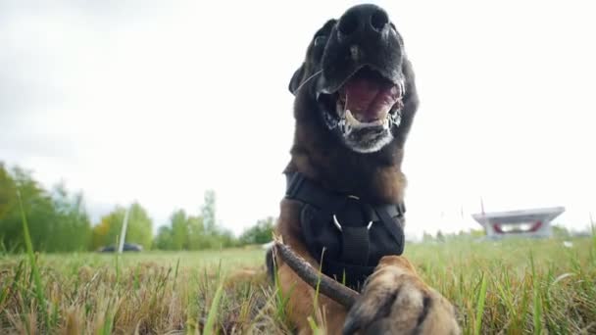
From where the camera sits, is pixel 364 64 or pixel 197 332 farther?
pixel 364 64

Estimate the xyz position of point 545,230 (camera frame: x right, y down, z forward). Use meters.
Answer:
(16.62, 4.25, 21.86)

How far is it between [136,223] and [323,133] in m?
53.8

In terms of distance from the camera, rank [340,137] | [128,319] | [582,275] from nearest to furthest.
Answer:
[128,319]
[582,275]
[340,137]

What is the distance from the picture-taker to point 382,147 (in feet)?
8.35

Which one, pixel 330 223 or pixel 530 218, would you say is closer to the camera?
pixel 330 223

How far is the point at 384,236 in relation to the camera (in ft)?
7.09

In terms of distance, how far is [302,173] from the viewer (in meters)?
2.43

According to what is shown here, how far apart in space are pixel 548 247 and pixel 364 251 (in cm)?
479

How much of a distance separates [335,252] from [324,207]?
30cm

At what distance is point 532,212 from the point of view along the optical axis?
26.6m

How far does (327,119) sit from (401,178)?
0.77m

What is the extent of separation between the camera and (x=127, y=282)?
2.23 meters

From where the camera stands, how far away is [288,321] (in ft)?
4.79

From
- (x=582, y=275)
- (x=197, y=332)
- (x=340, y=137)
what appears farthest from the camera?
(x=340, y=137)

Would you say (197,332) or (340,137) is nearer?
(197,332)

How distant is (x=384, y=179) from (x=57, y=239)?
838 inches

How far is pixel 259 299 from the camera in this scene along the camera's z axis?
2078mm

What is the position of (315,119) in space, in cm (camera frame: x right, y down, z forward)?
(14, -39, 264)

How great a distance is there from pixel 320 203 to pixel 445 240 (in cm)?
263

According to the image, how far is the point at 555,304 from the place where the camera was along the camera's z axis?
135cm

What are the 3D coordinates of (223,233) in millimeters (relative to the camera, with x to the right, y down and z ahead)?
(-9928, 8876, 43656)

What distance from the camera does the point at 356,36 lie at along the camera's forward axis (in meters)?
2.05
